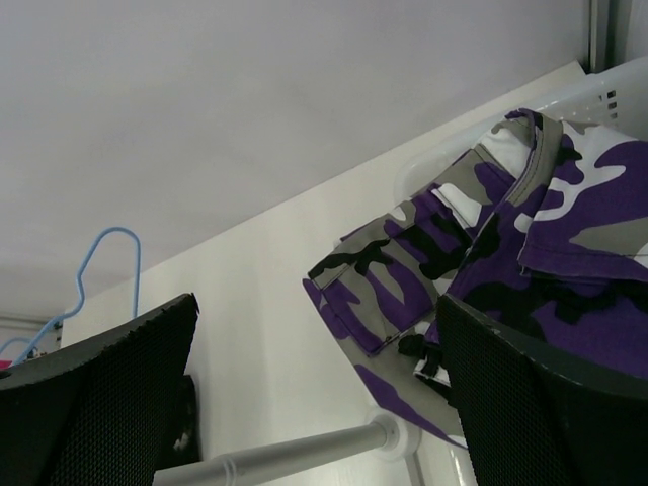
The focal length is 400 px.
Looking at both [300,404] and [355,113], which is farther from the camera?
[300,404]

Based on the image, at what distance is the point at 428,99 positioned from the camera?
1.592 feet

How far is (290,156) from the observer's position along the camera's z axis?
54.5 cm

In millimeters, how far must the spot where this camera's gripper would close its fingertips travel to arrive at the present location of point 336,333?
198

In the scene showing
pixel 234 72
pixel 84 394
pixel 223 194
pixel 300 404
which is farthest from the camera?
pixel 223 194

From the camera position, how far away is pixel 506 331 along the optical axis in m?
0.105

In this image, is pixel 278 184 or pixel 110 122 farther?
pixel 278 184

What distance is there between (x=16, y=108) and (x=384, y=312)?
42.9 centimetres

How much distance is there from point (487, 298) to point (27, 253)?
2.424 feet

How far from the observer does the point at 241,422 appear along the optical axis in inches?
22.47

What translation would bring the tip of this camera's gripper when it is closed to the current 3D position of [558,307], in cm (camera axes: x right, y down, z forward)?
(15.8, 2.0, 10.9)

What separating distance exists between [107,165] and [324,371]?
38.7 centimetres

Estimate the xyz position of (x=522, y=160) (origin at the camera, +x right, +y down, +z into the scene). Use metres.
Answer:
(0.181, -0.078, 0.359)

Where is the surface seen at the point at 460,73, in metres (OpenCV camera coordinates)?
(0.157, -0.200, 0.454)

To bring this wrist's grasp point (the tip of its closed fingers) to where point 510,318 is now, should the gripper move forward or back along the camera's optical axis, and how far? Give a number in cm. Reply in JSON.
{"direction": "forward", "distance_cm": 12.3}

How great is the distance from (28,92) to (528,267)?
48.8cm

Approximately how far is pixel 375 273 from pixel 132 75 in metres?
0.311

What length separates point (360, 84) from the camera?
1.470 ft

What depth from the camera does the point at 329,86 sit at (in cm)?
44.3

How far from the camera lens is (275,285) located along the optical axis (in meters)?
0.609

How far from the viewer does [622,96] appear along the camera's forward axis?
1.141 ft

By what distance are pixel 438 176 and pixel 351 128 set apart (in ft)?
0.544

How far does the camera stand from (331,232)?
0.579 metres

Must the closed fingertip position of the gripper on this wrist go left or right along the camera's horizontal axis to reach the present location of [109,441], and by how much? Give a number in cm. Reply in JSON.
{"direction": "left", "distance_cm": 4.4}

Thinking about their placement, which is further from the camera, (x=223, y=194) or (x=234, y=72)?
(x=223, y=194)

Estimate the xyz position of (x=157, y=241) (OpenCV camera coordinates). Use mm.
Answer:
(-296, -9, 702)

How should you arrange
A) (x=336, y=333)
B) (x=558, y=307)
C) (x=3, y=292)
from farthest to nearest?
1. (x=3, y=292)
2. (x=336, y=333)
3. (x=558, y=307)
